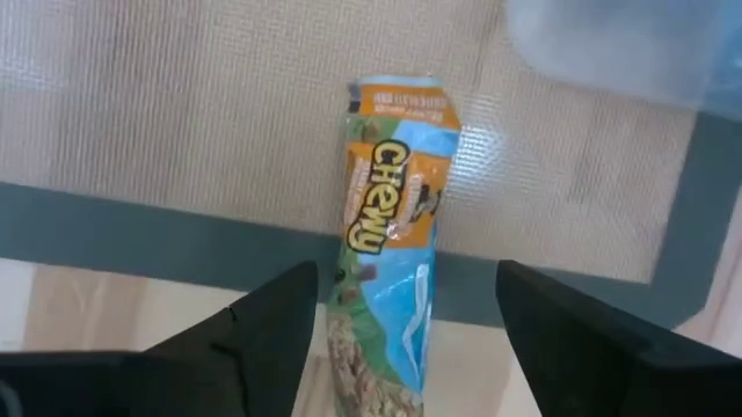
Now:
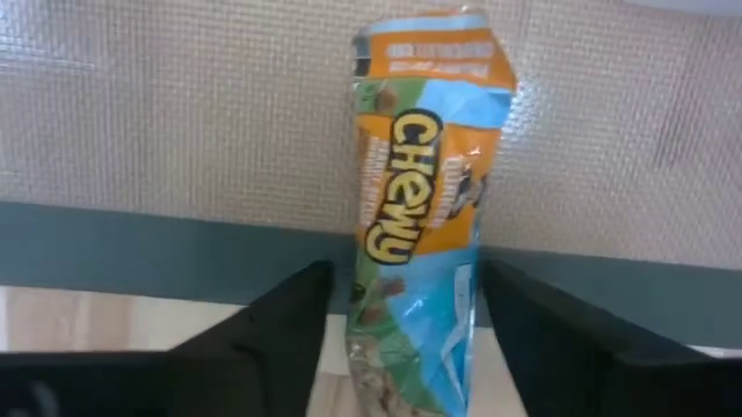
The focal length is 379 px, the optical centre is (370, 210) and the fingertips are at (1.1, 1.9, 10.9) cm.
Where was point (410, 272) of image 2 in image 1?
[381, 262]
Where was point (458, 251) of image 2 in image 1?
[418, 249]
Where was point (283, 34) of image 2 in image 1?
[295, 78]
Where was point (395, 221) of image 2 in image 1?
[371, 220]
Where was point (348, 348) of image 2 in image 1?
[327, 329]
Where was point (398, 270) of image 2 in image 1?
[372, 259]
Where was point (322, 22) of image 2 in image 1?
[326, 72]
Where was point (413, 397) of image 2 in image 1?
[378, 369]
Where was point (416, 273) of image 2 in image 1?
[386, 264]
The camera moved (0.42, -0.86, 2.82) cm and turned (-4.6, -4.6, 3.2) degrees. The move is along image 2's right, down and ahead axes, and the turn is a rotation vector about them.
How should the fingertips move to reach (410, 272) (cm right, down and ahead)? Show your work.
Same point in image 1: (381, 262)
Lens distortion: small
Without the rotation = (381, 262) rotated by (4.6, 4.6, -3.2) degrees = (413, 230)
Disparity in y = 230 − 272 = -42 px
Pixels from centre = 230 − 210 = 20 px
Depth = (focal length × move down − pixels from centre × move ahead) ÷ disparity = (379 × (-0.86) − 20 × 2.82) ÷ (-42) = (-325.94 − 56.4) ÷ (-42) = -382.34 ÷ (-42) = 9.1 cm
Right of the camera = (x − centre x) × depth ÷ focal length = (410 − 370) × 9.1 ÷ 379 = 1.0 cm
Down from the camera = (y − centre y) × depth ÷ focal length = (272 − 210) × 9.1 ÷ 379 = 1.5 cm
Offset = (right, down, depth) − fingertips = (1.0, 1.5, 9.1) − (1.1, 1.9, 10.9) = (-0.1, -0.4, -1.8) cm
Between the fingers? yes
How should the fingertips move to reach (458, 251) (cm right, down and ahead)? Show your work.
Same point in image 1: (418, 249)
Lens distortion: small
Without the rotation = (418, 249) rotated by (4.6, 4.6, -3.2) degrees = (450, 215)
Disparity in y = 215 − 251 = -36 px
Pixels from centre = 215 − 210 = 5 px
Depth = (focal length × move down − pixels from centre × move ahead) ÷ disparity = (379 × (-0.86) − 5 × 2.82) ÷ (-36) = (-325.94 − 14.1) ÷ (-36) = -340.04 ÷ (-36) = 9.4 cm
Right of the camera = (x − centre x) × depth ÷ focal length = (458 − 370) × 9.4 ÷ 379 = 2.2 cm
Down from the camera = (y − centre y) × depth ÷ focal length = (251 − 210) × 9.4 ÷ 379 = 1.0 cm
Offset = (right, down, depth) − fingertips = (2.2, 1.0, 9.4) − (1.1, 1.9, 10.9) = (1.1, -0.9, -1.5) cm
Between the fingers? maybe
